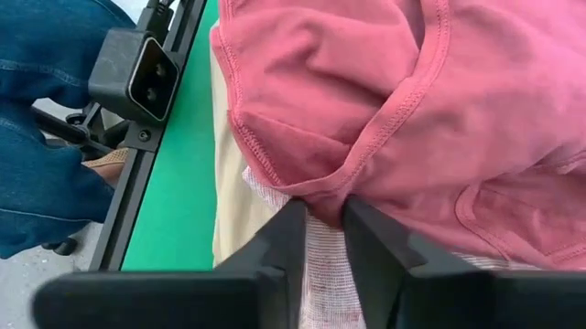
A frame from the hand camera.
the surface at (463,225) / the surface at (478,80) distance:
5.5 cm
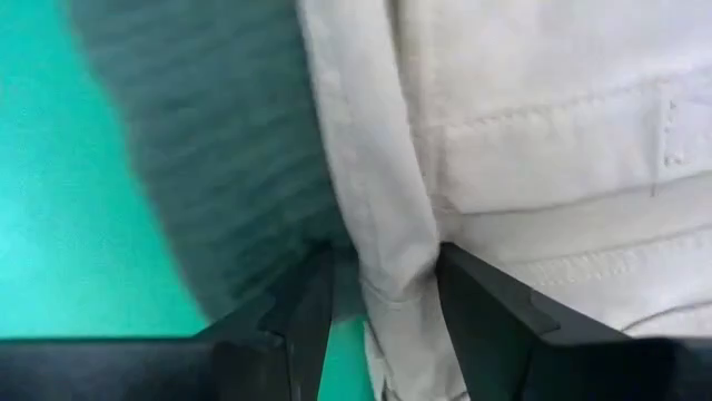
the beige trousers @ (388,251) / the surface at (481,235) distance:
3.0 cm
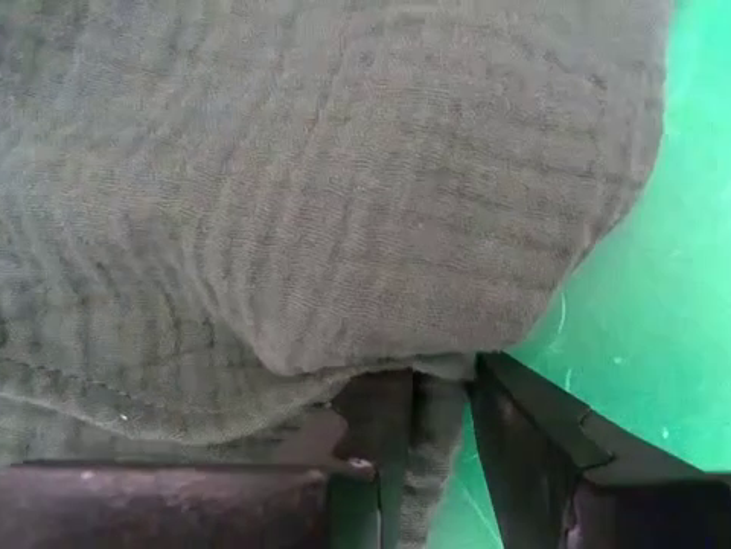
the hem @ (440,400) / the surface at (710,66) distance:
8.8 cm
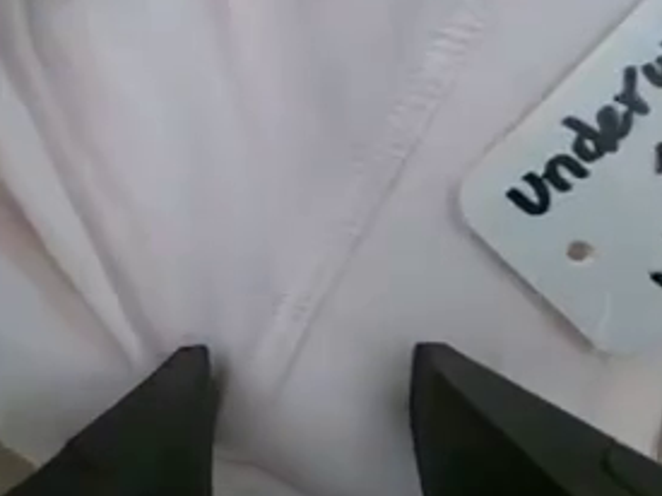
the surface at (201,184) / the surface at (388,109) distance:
2.7 cm
